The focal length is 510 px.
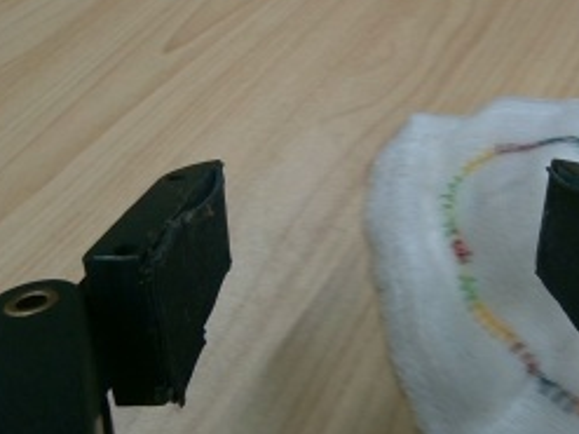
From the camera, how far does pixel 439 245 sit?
0.132 m

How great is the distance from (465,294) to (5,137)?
146mm

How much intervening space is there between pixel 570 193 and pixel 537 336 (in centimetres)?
4.8

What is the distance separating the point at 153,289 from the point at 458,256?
0.086m

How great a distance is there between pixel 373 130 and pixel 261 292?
60 millimetres

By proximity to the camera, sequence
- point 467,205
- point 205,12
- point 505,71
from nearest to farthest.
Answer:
point 467,205 → point 505,71 → point 205,12

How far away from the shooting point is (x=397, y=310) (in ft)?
0.413

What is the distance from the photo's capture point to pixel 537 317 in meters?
0.120

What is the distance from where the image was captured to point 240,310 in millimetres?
132

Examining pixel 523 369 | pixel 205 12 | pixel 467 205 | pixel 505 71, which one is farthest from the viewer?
pixel 205 12

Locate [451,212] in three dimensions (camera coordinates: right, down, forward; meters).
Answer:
(0.045, -0.001, 0.136)

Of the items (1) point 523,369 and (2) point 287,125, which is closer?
(1) point 523,369

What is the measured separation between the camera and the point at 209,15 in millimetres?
185

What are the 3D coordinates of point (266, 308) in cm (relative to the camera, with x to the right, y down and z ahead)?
(-0.5, 2.3, 13.2)

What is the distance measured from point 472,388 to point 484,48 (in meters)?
0.111

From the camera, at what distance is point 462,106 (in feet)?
0.502

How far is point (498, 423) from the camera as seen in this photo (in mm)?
110

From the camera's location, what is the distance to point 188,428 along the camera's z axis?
0.121 metres

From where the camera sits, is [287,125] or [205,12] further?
[205,12]

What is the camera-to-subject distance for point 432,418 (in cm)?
11.3

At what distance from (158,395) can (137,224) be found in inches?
0.99

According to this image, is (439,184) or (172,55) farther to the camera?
(172,55)

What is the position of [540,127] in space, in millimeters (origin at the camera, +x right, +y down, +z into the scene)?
(74, -26, 142)
